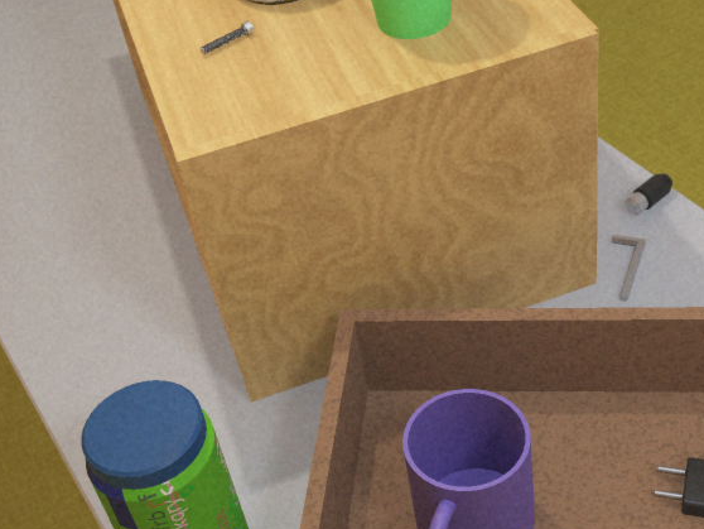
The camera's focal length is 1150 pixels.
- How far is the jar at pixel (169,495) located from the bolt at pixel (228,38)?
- 12.3 inches.
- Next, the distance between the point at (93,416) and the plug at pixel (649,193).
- 19.1 inches.
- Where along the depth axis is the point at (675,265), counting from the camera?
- 34.5 inches.
